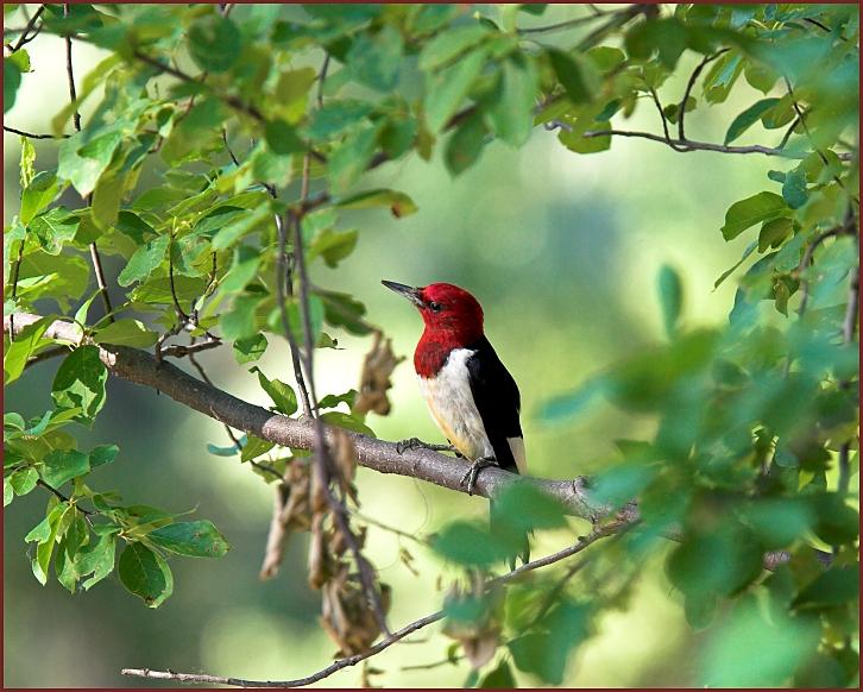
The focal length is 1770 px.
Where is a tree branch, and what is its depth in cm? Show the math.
Position in the image: (303, 432)
Opposite edges: (4, 327), (636, 517)
Size in the image = sqrt((636 - 4)^2 + (517 - 327)^2) = 660 px
Real size: about 42.1 cm
Distance from the camera = focal length * real size / size in the image = 1770 * 42.1 / 660 = 112.9 cm
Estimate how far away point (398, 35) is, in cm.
76.4
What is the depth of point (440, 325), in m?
1.528
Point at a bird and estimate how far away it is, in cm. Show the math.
Position in the image: (465, 385)
Opposite edges: (429, 285), (527, 559)
Size in the image = sqrt((527 - 429)^2 + (559 - 285)^2) = 291 px
Real size: about 24.5 cm
Distance from the camera = focal length * real size / size in the image = 1770 * 24.5 / 291 = 149.0 cm
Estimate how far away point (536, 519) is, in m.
0.716
